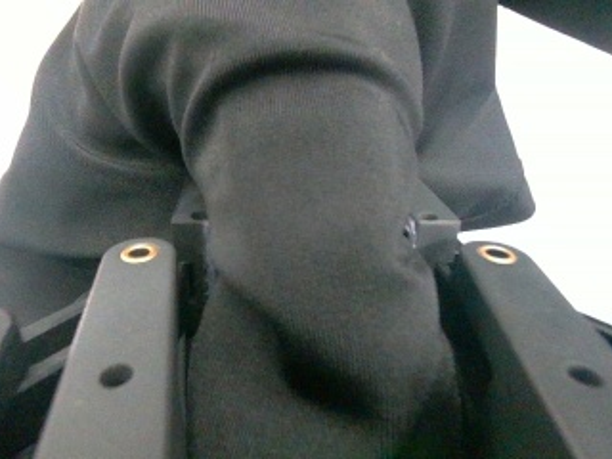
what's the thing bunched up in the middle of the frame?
dark grey fabric
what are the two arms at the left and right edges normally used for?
gripping and holding objects
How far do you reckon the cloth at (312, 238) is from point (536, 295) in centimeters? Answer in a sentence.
A string stretched from the cloth at (312, 238) to point (536, 295) would measure 3.9 centimeters.
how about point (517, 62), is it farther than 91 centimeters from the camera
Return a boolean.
false
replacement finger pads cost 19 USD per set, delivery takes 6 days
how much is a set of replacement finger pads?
19 USD
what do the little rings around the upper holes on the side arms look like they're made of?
They look like a brass-coloured metal.
